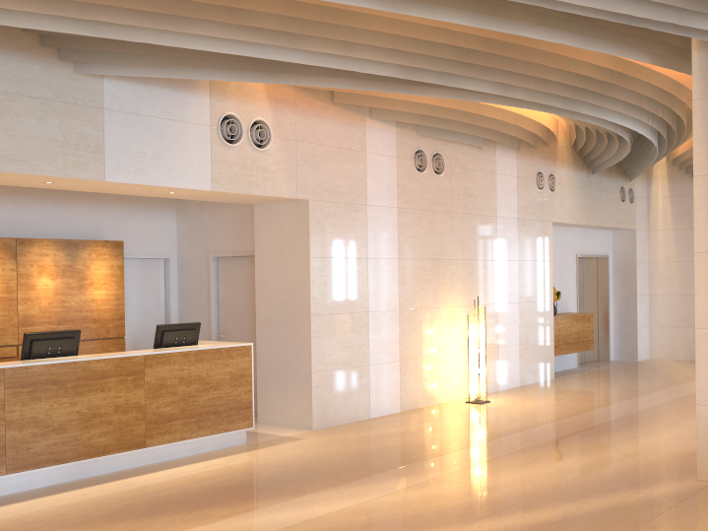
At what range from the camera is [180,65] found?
7.83 meters

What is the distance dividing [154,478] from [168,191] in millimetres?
2849

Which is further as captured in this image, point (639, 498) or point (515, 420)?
point (515, 420)

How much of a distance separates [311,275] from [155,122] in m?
2.53

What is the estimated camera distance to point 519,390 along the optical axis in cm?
1287

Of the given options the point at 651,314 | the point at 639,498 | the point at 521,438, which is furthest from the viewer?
the point at 651,314

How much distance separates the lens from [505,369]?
1304 centimetres

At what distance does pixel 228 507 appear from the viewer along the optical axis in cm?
658

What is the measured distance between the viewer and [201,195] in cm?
930

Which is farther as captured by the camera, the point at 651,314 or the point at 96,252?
the point at 651,314

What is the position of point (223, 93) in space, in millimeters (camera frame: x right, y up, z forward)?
(-1316, 1739, 8981)

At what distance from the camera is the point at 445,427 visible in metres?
9.86

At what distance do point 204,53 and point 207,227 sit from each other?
3816 millimetres

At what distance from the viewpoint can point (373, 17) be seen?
7.26m

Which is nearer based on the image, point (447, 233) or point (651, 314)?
point (447, 233)

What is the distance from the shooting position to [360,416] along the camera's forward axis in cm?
1048

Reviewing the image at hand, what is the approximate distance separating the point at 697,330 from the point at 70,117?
5578 millimetres

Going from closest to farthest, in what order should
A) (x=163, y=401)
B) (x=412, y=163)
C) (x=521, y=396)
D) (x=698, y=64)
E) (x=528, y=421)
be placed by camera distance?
(x=698, y=64)
(x=163, y=401)
(x=528, y=421)
(x=412, y=163)
(x=521, y=396)

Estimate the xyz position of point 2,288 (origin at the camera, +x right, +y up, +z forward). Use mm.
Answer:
(-3721, -245, 9539)

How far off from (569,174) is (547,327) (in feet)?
8.90

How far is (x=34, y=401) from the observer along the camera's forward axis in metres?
7.37

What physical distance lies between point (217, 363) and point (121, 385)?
3.64 feet

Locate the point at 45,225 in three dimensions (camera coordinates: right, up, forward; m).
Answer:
(-3.54, 0.46, 10.34)
